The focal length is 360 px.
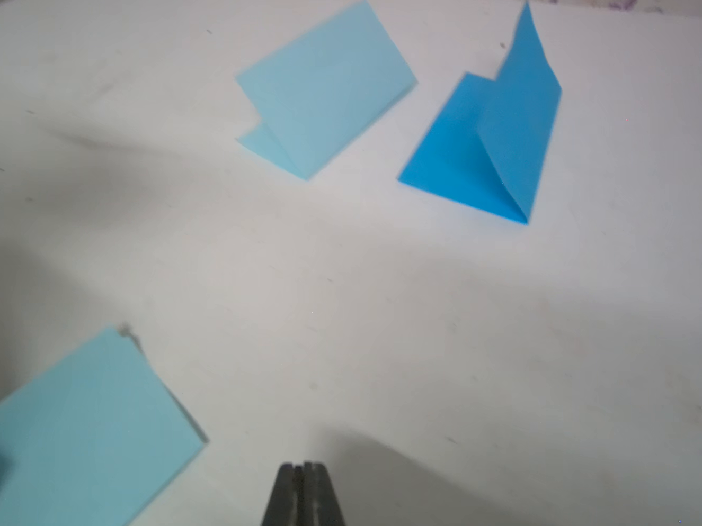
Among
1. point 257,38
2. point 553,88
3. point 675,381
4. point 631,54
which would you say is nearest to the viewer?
point 675,381

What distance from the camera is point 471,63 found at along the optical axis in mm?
281

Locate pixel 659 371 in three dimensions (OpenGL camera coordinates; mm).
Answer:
(107, -36, -144)

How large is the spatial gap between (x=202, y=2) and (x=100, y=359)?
0.387 meters

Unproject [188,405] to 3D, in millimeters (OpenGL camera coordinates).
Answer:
(-60, -49, -122)

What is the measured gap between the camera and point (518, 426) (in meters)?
0.128

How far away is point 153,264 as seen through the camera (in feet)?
0.523

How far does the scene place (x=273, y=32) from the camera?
1.052ft

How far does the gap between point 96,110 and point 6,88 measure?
0.108 meters

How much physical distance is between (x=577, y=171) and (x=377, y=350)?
14.7cm

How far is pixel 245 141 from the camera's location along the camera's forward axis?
0.219m

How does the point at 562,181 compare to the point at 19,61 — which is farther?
the point at 19,61

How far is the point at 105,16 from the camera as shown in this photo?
13.96 inches

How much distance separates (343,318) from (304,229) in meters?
0.051

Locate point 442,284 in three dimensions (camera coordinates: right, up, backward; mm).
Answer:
(37, -9, -161)

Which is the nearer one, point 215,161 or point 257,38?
point 215,161

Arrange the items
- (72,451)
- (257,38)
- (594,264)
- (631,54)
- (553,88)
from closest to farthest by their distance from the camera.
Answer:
(72,451)
(594,264)
(553,88)
(631,54)
(257,38)

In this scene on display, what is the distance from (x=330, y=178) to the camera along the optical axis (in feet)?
0.660

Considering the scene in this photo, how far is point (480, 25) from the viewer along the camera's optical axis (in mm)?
322

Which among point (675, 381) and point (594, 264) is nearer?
point (675, 381)

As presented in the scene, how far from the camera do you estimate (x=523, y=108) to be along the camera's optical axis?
201 mm

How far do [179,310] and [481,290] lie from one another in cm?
12.9

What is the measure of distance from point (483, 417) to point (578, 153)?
15.8 centimetres
